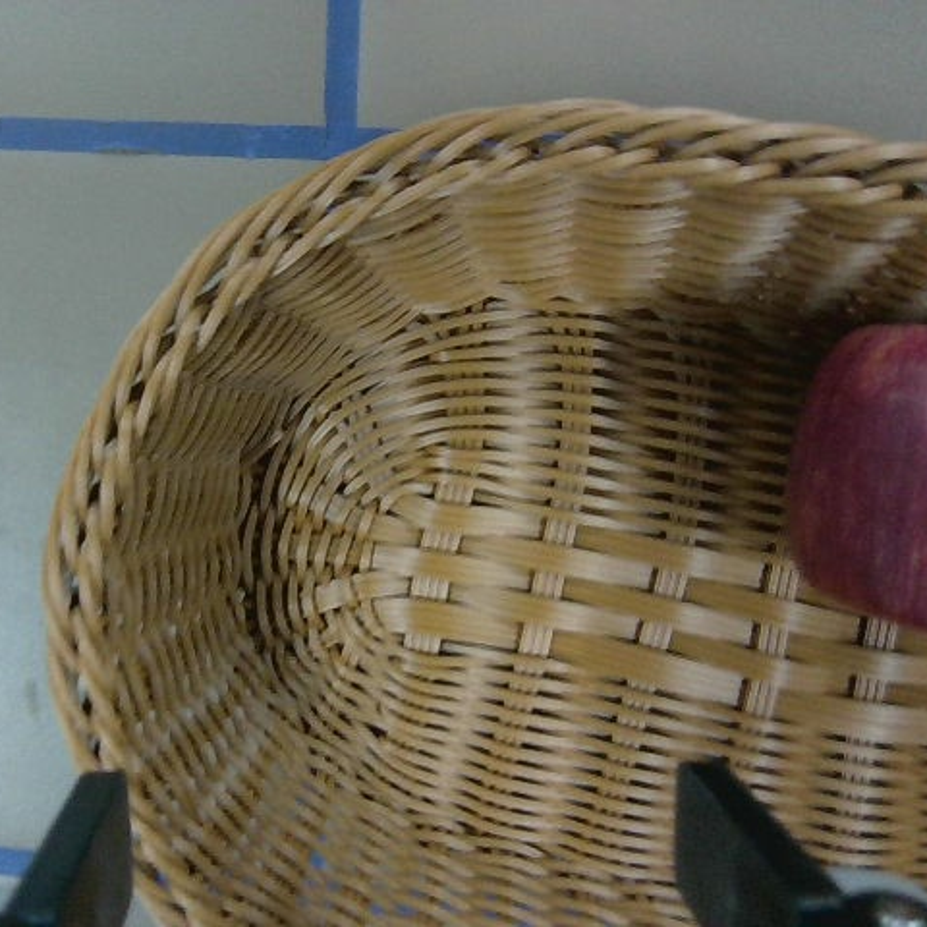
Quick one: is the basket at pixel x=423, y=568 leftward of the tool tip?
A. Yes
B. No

B

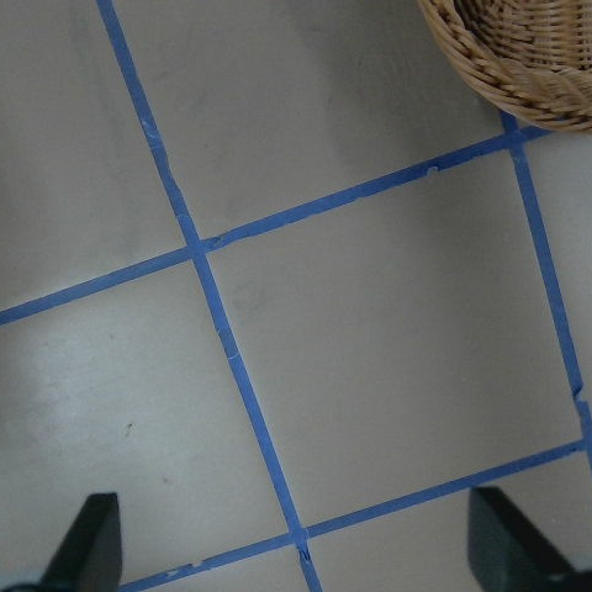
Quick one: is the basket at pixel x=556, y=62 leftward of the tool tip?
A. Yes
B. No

B

